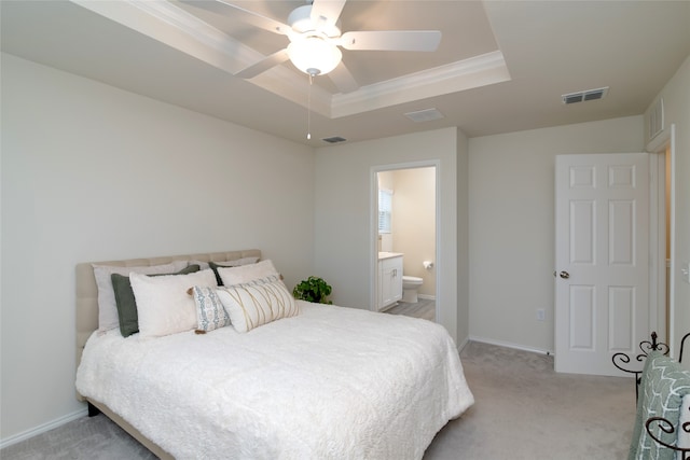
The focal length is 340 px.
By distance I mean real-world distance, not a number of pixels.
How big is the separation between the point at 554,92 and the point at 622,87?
0.47 m

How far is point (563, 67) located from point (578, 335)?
2.40 metres

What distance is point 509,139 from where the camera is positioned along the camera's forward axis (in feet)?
12.6

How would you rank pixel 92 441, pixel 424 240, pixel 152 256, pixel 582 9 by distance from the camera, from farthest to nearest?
1. pixel 424 240
2. pixel 152 256
3. pixel 92 441
4. pixel 582 9

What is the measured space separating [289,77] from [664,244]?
139 inches

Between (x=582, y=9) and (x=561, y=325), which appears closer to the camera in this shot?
(x=582, y=9)

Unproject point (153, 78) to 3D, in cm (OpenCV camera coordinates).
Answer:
(-136, -108, 243)

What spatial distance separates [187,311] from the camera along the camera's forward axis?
7.55 ft

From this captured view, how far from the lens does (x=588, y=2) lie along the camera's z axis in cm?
164

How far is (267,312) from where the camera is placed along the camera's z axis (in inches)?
96.2

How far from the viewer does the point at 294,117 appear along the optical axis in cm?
330

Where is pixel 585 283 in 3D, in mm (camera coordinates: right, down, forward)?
(2255, 505, 3186)

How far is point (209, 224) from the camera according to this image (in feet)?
10.7

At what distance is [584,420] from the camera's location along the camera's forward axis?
7.79 ft

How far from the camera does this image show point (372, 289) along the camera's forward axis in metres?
4.19

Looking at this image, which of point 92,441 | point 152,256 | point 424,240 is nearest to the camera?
point 92,441

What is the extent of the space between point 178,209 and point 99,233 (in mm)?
635

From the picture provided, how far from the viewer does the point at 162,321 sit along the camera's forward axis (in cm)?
219

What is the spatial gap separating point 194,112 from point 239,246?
1348 millimetres

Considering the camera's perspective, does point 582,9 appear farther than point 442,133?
No

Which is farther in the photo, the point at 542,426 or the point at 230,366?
the point at 542,426

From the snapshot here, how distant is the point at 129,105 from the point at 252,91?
0.97 meters

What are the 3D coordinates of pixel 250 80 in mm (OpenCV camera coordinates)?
(-696, -1105, 2510)
